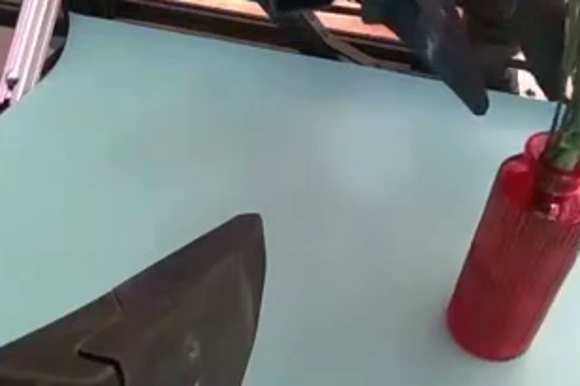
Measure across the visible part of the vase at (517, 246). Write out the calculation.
Physical size ≈ 4.8 cm
Edges: (478, 230), (570, 269)
Apparent size = sqrt((570 - 478)^2 + (269 - 230)^2) = 100 px
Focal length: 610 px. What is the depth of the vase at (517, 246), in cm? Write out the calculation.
Distance from the camera = focal length * physical size / apparent size = 610 * 4.8 / 100 = 29.3 cm
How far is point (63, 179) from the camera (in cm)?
41.3
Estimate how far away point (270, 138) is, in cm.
47.4
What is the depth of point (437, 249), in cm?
40.3
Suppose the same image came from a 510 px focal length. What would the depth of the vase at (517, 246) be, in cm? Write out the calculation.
Distance from the camera = focal length * physical size / apparent size = 510 * 4.8 / 100 = 24.5 cm
